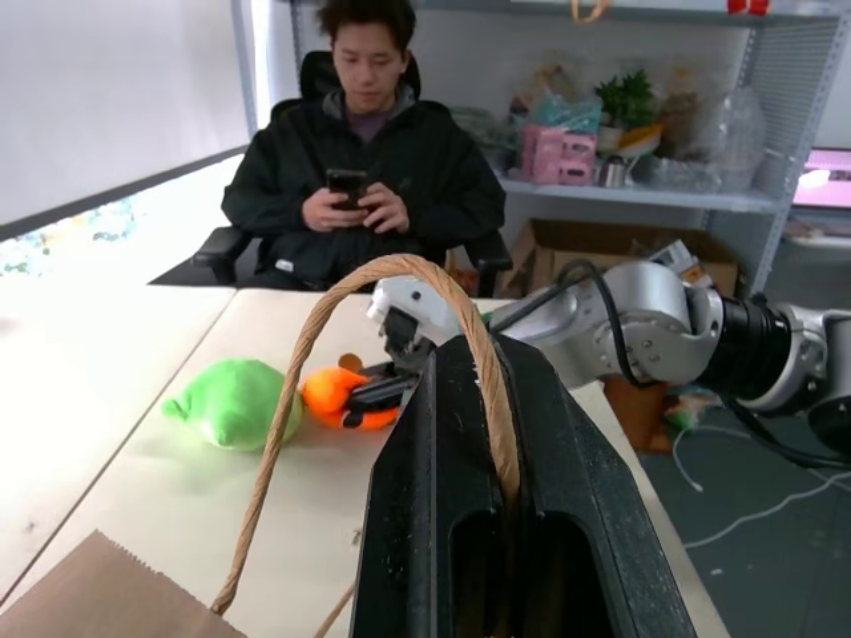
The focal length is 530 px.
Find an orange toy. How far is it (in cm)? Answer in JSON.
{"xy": [326, 391], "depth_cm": 39.6}
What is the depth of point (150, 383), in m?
0.485
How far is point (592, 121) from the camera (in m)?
1.382
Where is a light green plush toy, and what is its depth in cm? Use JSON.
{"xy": [229, 404], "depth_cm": 37.4}
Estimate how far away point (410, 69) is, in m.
1.292
